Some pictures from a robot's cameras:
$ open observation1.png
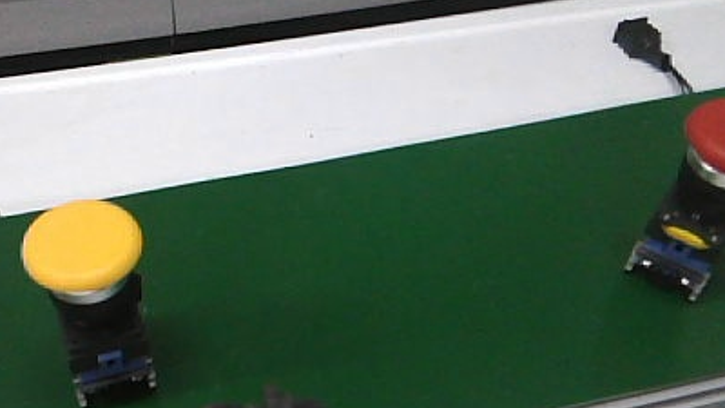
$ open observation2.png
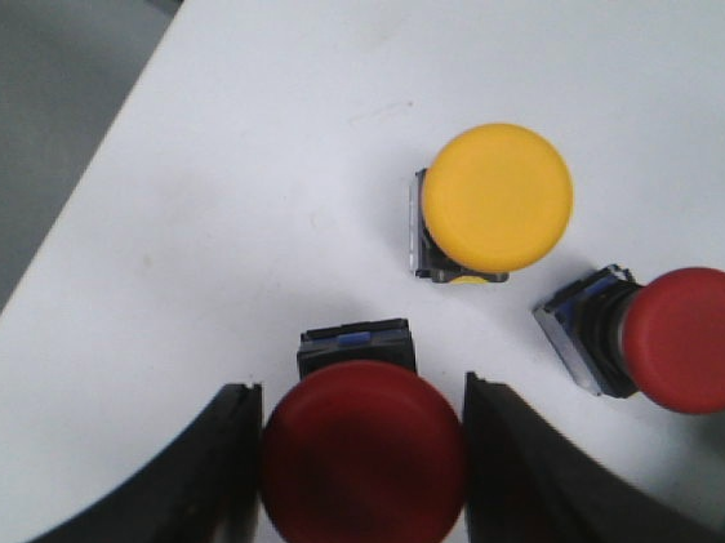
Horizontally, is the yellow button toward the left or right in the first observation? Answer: left
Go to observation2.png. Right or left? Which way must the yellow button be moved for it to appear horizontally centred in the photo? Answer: left
